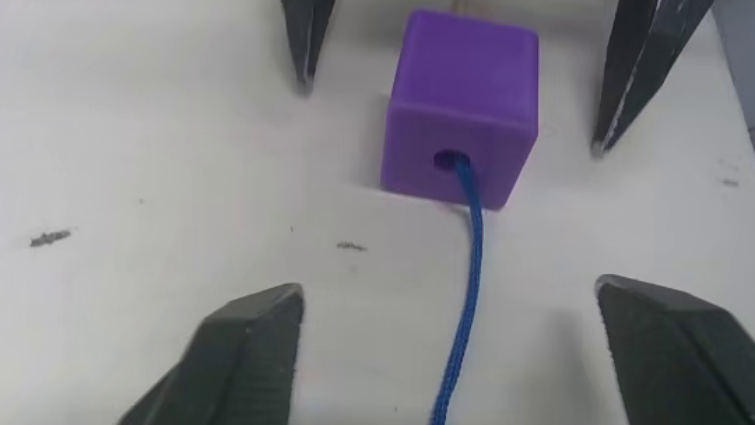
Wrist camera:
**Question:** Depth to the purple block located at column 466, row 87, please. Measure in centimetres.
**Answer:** 10.1

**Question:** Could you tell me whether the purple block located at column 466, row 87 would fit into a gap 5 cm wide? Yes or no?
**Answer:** Yes.

